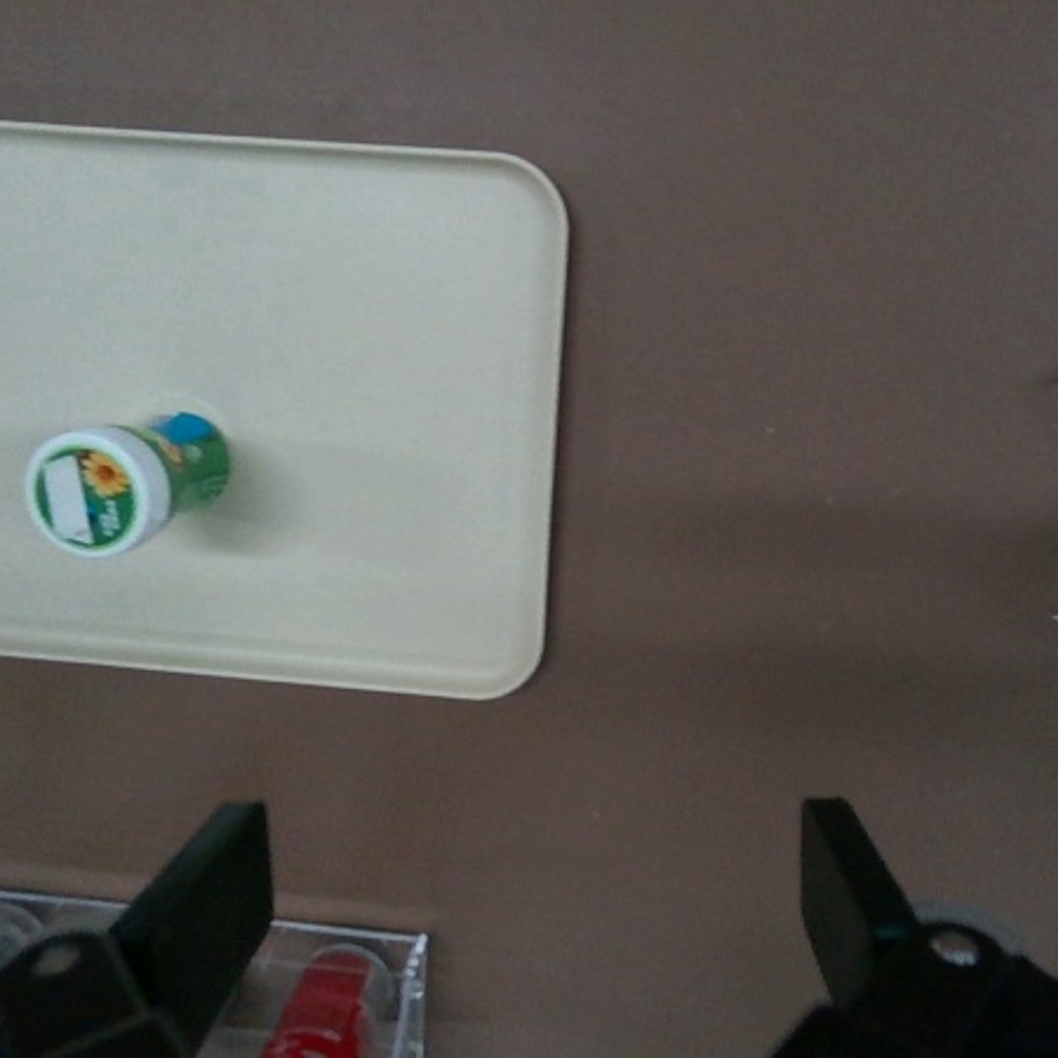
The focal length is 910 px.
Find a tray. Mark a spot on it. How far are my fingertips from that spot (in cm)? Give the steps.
Where the fingertips would meet: at (539, 806), depth ≈ 15.5 cm
Tray: at (375, 353), depth ≈ 44.0 cm
Forward = object depth - fingertip depth = 44.0 - 15.5 = 28.5 cm
Right of the fingertips ≈ -9.8 cm
Down from the fingertips ≈ -12.2 cm
Distance = sqrt(forward^2 + right^2 + down^2) = sqrt(28.5^2 + (-9.8)^2 + (-12.2)^2) = 32.5 cm
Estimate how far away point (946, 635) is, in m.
0.460
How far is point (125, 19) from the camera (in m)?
0.412
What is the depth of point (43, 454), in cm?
37.4
